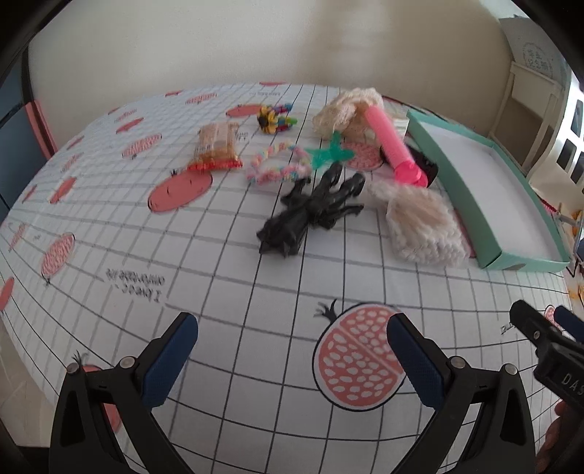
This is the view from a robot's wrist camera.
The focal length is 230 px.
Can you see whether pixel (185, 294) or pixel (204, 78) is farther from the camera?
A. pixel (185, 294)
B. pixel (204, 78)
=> B.
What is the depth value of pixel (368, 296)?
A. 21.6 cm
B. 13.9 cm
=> B.
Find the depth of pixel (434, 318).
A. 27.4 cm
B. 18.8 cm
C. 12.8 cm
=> C.
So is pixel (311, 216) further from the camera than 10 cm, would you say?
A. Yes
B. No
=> A.
